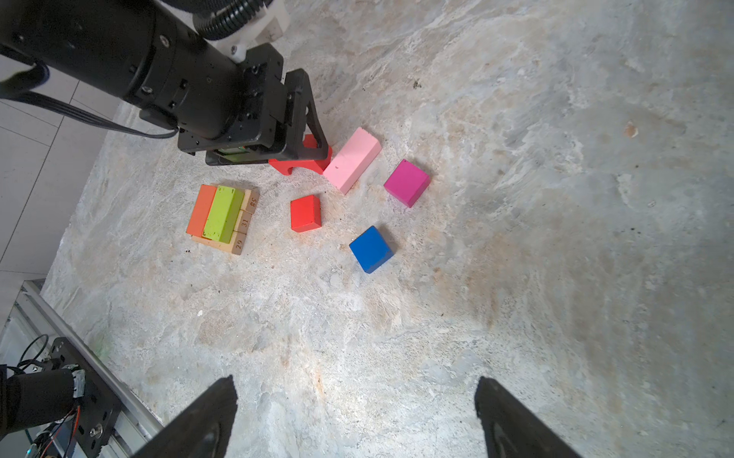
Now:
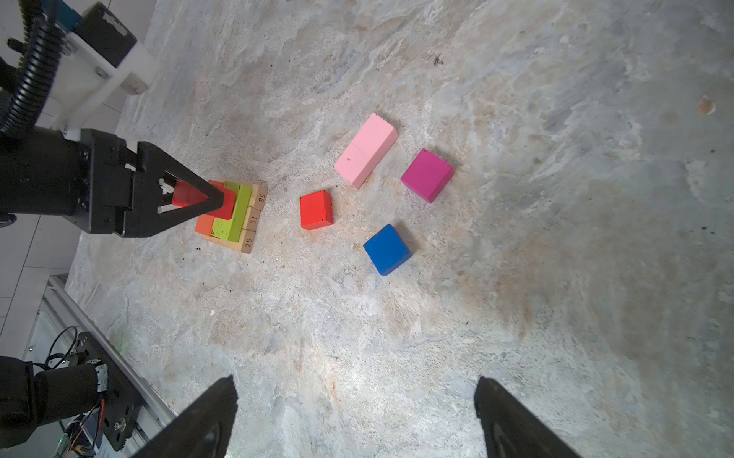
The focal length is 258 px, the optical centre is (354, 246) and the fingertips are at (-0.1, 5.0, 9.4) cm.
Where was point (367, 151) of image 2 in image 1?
[353, 161]
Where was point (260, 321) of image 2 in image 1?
[248, 320]
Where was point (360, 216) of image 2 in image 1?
[346, 219]
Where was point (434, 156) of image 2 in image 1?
[413, 166]
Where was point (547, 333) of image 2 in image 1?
[511, 321]
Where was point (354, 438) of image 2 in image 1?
[338, 429]
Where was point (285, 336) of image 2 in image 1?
[273, 333]
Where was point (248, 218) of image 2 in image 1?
[240, 221]
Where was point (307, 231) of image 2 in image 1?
[296, 234]
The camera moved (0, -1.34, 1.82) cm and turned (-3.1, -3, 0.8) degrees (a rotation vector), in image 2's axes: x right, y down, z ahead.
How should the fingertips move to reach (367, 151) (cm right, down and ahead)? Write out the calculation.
Same point in image 1: (353, 161)
Lens distortion: small
With the camera's turn undone = (353, 161) rotated by (3.1, 3, -0.8) degrees = (365, 145)
Parallax in y = 145 - 151 = -6 px, too small to triangulate
Depth by eye ~ 23.5 cm
Right of the camera ~ 1.2 cm
Down from the camera ~ -8.2 cm
Offset = (right, down, depth) - fingertips = (1.2, -8.2, 23.5) - (-0.1, 5.0, 9.4) = (1.3, -13.2, 14.1) cm
Would the fingertips close on that exact spot? no
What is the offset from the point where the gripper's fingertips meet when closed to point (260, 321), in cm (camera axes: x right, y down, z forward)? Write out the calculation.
Same point in image 1: (248, 320)
Lens distortion: small
With the camera's turn undone = (248, 320) rotated by (3.1, 3, -0.8) degrees = (266, 305)
Parallax in y = 305 - 321 = -16 px
Pixels from centre = 305 - 246 = 59 px
Depth = (focal length * move down - pixels from centre * move ahead) / parallax = (258 * (-1.34) - 59 * 1.82) / (-16) = (-345.72 - 107.38) / (-16) = -453.1 / (-16) = 28.3 cm
Right of the camera ~ -10.3 cm
Down from the camera ~ 7.7 cm
Offset = (right, down, depth) - fingertips = (-10.3, 7.7, 28.3) - (-0.1, 5.0, 9.4) = (-10.2, 2.7, 18.9) cm
Would the fingertips close on that exact spot? no
